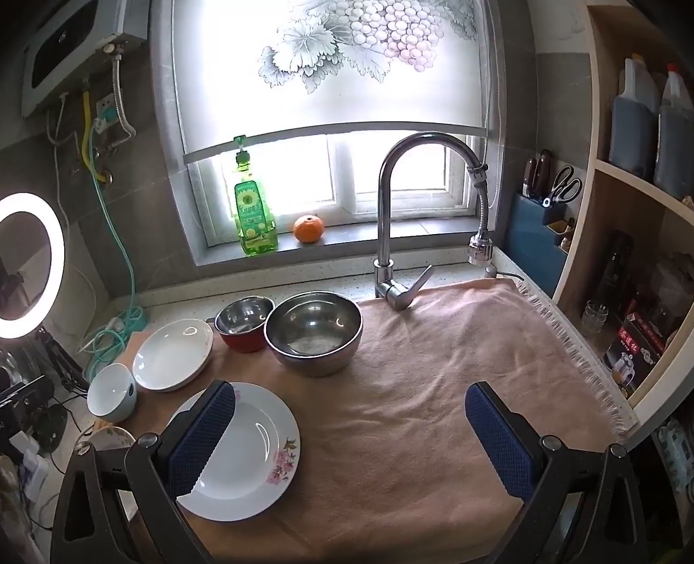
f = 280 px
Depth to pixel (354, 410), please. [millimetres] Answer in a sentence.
The estimated depth of pixel (354, 410) from the camera is 341 mm.

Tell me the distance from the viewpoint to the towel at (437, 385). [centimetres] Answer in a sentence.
Measured from the camera, the towel at (437, 385) is 36.1 cm away.

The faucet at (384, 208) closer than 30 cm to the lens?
No

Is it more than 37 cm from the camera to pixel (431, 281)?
Yes

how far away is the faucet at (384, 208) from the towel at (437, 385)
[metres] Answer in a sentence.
The actual distance between the towel at (437, 385) and the faucet at (384, 208) is close to 0.295 m.

